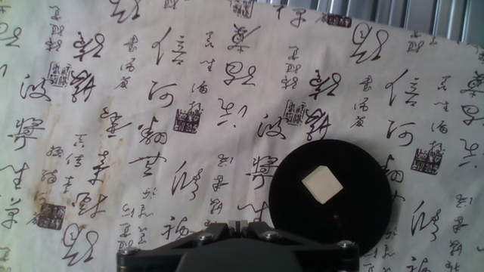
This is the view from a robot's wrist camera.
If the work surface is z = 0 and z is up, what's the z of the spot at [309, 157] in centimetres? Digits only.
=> 1.5
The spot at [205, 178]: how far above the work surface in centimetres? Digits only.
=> 0.0
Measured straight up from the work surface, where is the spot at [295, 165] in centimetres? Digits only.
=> 1.7
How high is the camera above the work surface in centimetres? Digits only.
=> 43.2
